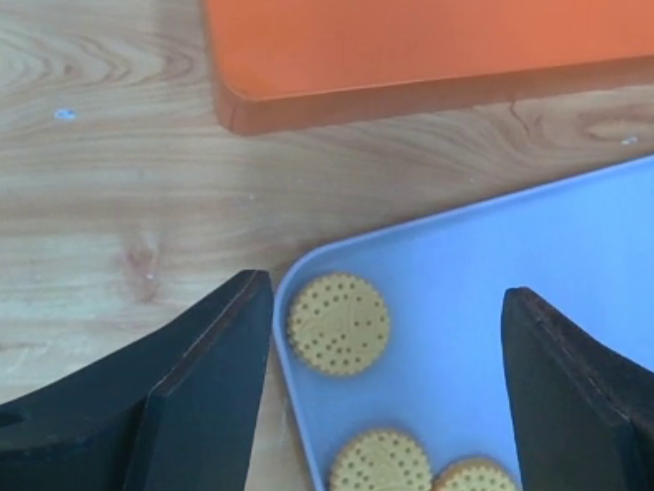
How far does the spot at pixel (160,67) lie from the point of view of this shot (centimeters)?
Approximately 34.7 cm.
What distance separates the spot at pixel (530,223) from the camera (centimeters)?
Roughly 36.7 cm from the viewpoint.
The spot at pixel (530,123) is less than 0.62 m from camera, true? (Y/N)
Y
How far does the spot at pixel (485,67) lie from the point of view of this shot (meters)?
The camera is 0.299 m from the spot at pixel (485,67).
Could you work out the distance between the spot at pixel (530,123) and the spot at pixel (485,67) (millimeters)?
~85 mm
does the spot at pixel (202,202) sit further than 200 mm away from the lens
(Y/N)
Y
